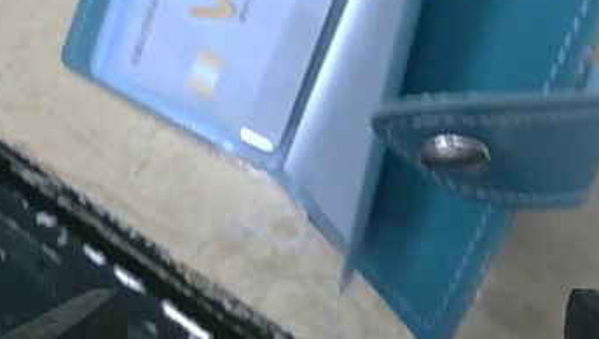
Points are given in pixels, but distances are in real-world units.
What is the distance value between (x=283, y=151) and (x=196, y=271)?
0.054m

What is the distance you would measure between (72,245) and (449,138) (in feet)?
0.539

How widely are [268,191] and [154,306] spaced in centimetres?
5.1

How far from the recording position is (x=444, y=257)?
0.466ft

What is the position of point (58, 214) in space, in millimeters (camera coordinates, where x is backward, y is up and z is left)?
(-243, -14, 75)

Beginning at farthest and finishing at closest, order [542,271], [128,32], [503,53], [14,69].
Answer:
[14,69]
[128,32]
[542,271]
[503,53]

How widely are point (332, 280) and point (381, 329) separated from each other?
1.9 cm

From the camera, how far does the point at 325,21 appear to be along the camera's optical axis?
0.604 ft

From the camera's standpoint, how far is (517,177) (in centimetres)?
11.2

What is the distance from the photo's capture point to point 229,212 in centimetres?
21.9

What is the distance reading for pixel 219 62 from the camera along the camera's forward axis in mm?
198

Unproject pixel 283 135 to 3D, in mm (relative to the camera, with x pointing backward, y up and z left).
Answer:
(-192, 8, 4)

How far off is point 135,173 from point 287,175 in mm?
58

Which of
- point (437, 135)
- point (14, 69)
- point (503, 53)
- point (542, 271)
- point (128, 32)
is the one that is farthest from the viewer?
point (14, 69)

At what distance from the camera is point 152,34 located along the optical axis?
206mm

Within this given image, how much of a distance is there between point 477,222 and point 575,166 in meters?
0.026

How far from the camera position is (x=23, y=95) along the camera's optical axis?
24.5cm

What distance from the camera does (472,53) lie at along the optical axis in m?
0.143

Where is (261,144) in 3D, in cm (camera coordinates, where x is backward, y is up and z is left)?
(-19.6, 0.6, 0.9)

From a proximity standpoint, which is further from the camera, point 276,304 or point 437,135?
point 276,304

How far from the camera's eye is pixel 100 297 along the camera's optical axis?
137 millimetres

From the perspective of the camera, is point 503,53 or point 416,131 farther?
point 503,53
